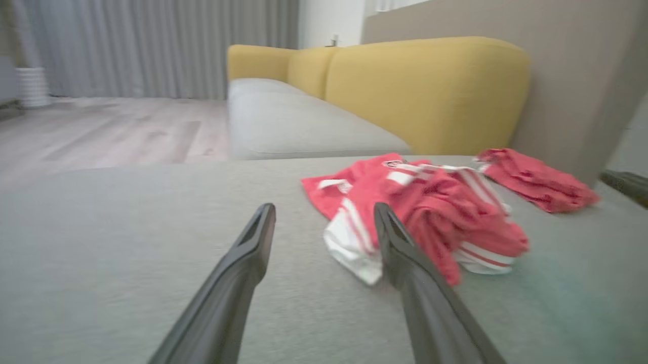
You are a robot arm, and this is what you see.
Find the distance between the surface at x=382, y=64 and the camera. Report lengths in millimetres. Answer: It's roughly 1027 millimetres from the lens.
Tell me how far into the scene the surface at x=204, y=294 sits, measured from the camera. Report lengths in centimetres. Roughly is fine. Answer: Maybe 7 centimetres.
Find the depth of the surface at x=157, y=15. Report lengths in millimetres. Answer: Somewhere near 2756 millimetres.
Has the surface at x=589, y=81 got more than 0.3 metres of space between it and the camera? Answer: yes
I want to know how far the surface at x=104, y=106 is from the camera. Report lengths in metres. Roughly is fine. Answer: About 2.45 metres.
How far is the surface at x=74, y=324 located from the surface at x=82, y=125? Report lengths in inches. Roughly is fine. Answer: I'd say 95 inches.
